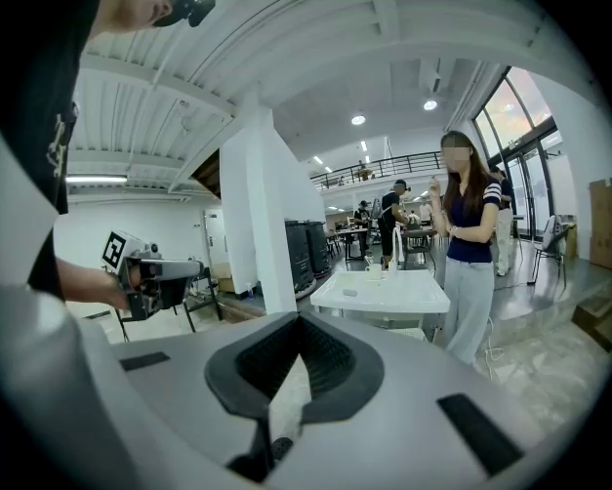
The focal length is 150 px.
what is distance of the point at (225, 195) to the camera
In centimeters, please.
184.6 centimeters
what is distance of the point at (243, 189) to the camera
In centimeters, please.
201.7 centimeters
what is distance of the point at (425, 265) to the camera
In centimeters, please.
228.8 centimeters
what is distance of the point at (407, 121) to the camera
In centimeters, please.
444.3 centimeters
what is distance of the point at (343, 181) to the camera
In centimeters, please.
655.1 centimeters
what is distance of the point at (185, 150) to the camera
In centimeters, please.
188.3 centimeters
